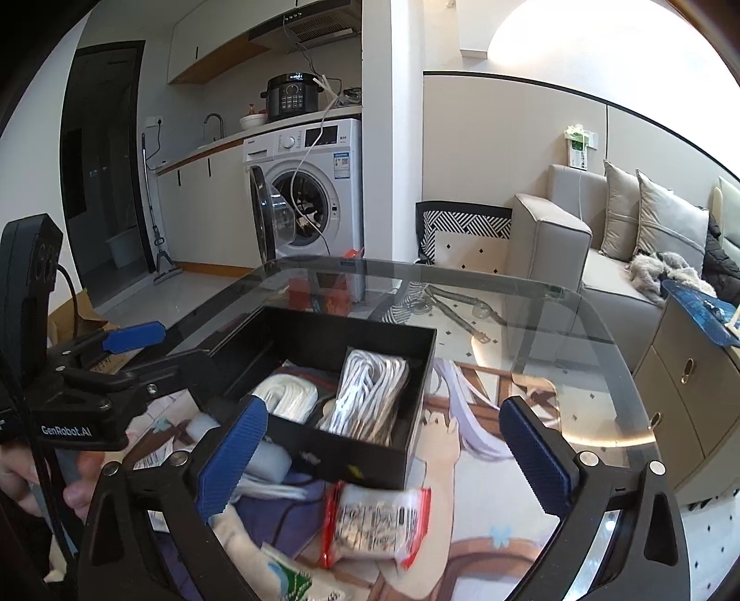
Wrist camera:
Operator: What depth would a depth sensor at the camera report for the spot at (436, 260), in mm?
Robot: Approx. 1665 mm
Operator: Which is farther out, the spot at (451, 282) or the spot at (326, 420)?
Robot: The spot at (451, 282)
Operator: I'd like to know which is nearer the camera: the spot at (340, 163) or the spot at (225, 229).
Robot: The spot at (340, 163)
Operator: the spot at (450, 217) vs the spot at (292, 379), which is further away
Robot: The spot at (450, 217)
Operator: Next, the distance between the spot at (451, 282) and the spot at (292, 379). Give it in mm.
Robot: Approx. 379 mm
